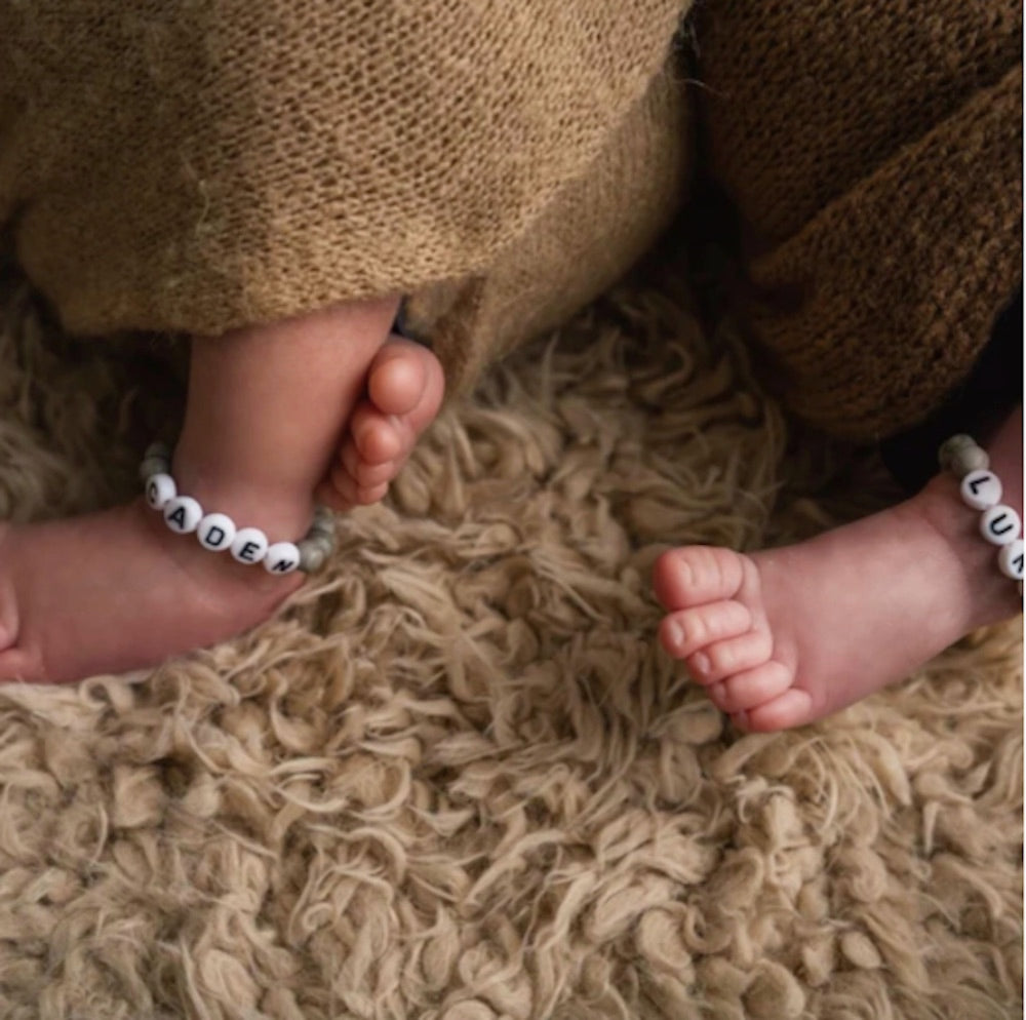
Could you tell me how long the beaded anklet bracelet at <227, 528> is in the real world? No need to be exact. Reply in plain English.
close to 0.04 meters
